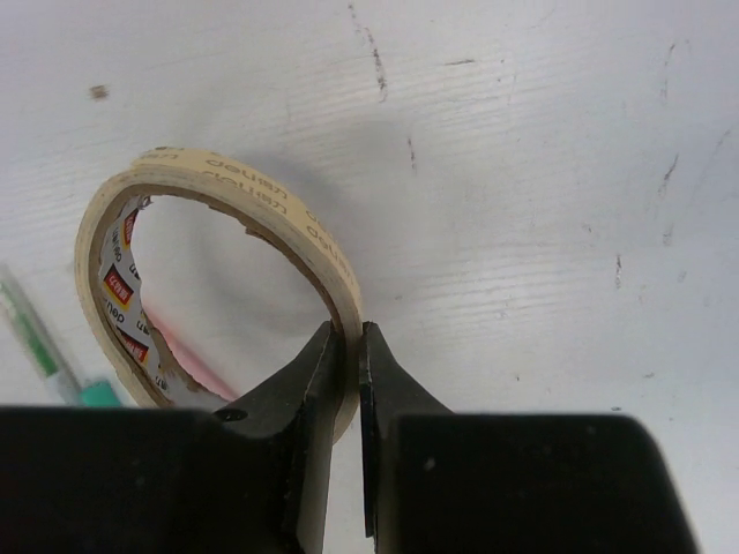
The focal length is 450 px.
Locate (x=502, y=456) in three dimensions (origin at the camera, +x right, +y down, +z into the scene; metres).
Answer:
(0.010, 0.012, 0.032)

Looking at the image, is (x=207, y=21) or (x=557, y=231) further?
(x=557, y=231)

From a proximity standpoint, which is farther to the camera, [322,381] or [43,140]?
[43,140]

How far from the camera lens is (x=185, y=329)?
8.14 inches

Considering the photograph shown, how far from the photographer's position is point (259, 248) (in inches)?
7.72

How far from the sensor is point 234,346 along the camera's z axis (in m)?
0.209

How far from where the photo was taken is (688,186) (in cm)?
18.8

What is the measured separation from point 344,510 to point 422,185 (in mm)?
169

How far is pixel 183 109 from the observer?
0.593 ft

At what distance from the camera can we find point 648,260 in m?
0.197

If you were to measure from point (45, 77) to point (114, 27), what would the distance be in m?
0.035

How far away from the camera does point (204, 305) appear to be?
0.667 feet

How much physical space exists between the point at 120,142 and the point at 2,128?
4.8cm

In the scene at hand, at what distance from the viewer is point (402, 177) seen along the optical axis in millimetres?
188

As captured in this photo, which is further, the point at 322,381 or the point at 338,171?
the point at 338,171

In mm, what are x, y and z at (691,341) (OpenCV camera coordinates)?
(149, 27, 207)

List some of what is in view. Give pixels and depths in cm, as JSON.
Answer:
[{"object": "masking tape roll", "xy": [248, 196], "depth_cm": 11.1}]

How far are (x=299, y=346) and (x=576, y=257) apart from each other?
0.130 metres
